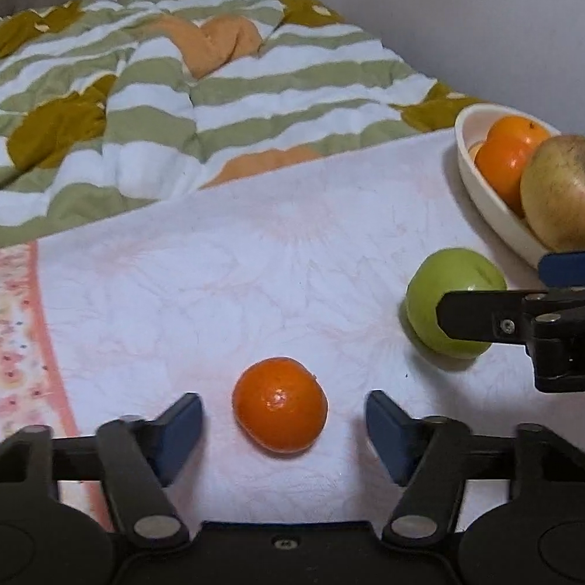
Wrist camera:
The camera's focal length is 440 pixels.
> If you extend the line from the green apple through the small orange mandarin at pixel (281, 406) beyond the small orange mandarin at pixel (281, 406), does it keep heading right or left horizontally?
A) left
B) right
A
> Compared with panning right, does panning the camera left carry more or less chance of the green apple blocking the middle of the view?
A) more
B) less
B
